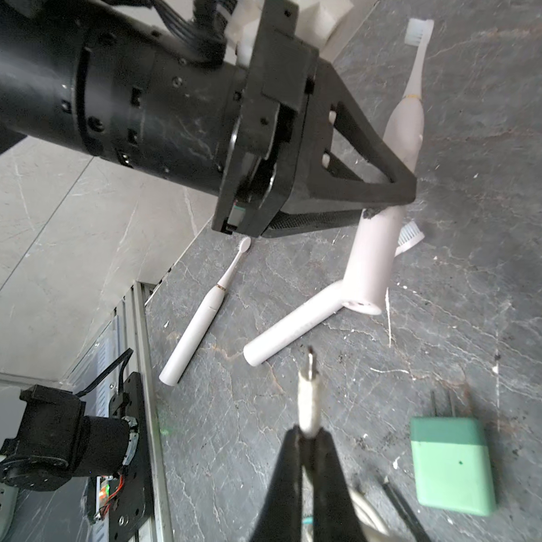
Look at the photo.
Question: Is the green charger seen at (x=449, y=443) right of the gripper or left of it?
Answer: Pretty sure it's right.

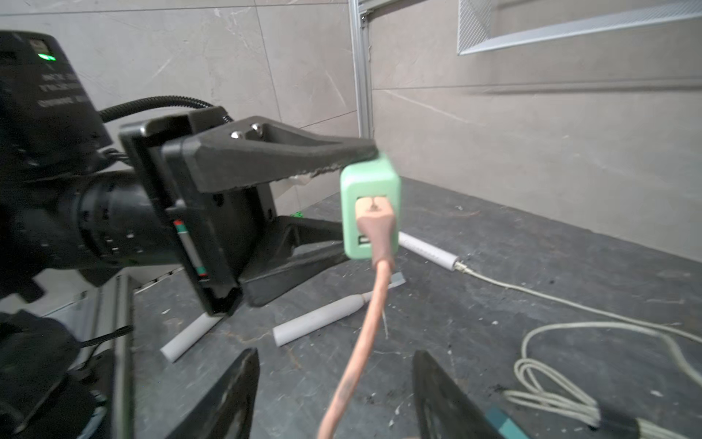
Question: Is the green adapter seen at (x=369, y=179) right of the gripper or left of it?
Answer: Pretty sure it's right.

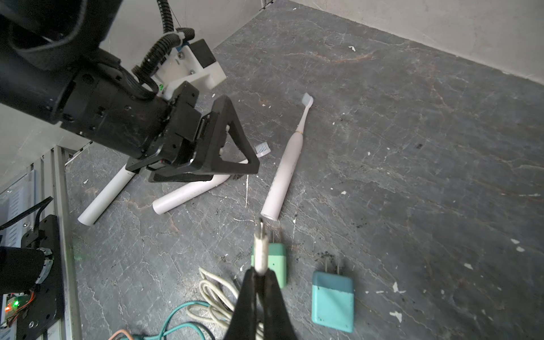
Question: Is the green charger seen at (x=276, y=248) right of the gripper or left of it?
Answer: Pretty sure it's right.

